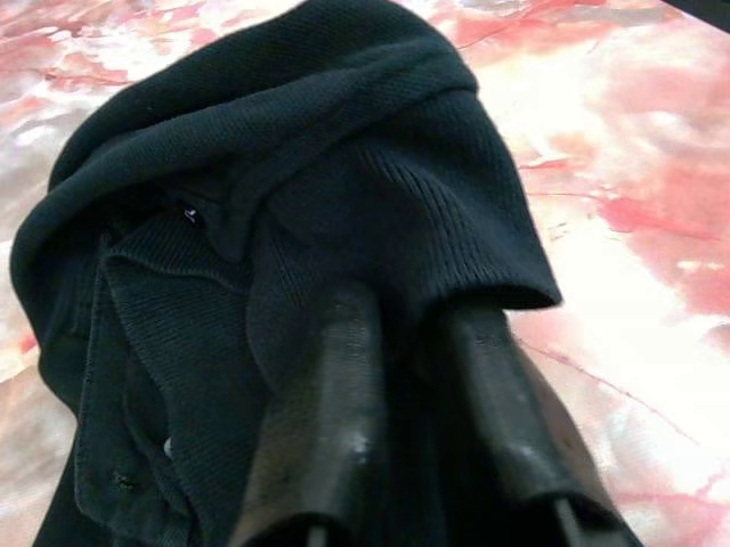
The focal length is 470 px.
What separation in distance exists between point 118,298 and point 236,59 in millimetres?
69

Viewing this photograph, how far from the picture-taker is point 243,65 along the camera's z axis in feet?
0.343

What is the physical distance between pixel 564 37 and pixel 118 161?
282 mm

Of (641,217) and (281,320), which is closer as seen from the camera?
(281,320)

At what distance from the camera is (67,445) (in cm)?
15.0

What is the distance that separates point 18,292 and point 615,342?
0.621 feet

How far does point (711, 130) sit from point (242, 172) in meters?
0.218

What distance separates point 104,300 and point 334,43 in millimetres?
94

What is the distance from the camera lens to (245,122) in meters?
0.099

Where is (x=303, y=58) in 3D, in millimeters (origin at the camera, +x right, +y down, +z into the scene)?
(-15, -47, 101)

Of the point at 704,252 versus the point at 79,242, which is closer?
the point at 79,242

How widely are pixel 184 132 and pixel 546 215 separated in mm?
142

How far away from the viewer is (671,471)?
0.122m

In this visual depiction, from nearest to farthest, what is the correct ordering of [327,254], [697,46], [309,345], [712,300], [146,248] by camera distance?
[309,345]
[327,254]
[146,248]
[712,300]
[697,46]

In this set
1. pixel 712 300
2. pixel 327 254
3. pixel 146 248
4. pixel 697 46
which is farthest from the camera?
pixel 697 46

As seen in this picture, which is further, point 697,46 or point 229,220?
point 697,46

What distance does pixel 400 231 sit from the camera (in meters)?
0.085

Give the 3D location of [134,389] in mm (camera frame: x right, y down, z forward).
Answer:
(-66, 33, 129)

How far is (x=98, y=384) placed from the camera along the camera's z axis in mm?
130

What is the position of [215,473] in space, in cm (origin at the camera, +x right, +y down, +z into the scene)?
(-3.8, 4.8, 11.1)

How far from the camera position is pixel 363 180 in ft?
0.308

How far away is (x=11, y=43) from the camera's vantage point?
0.425 metres

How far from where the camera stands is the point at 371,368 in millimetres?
61
